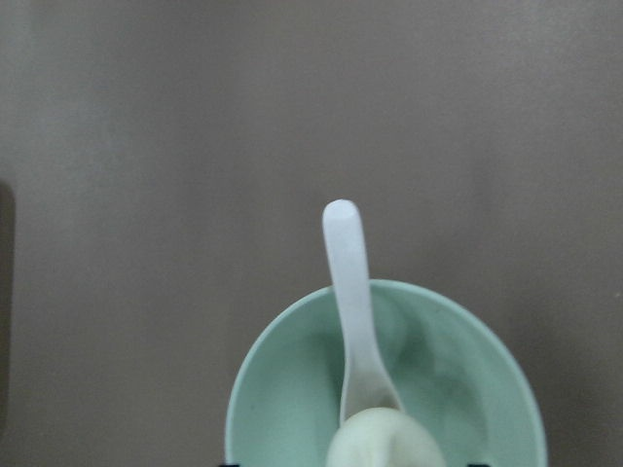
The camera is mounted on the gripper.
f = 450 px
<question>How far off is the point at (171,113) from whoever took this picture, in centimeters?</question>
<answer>Close to 34 centimeters.</answer>
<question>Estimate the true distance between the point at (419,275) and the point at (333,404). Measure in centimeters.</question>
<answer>Roughly 8 centimeters.</answer>
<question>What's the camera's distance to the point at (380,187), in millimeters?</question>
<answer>273 millimeters from the camera.</answer>
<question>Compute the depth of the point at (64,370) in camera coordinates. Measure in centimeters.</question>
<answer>31 centimeters or so.</answer>
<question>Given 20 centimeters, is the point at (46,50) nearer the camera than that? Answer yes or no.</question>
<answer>no</answer>
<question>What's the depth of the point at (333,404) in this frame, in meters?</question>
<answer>About 0.24 meters.</answer>
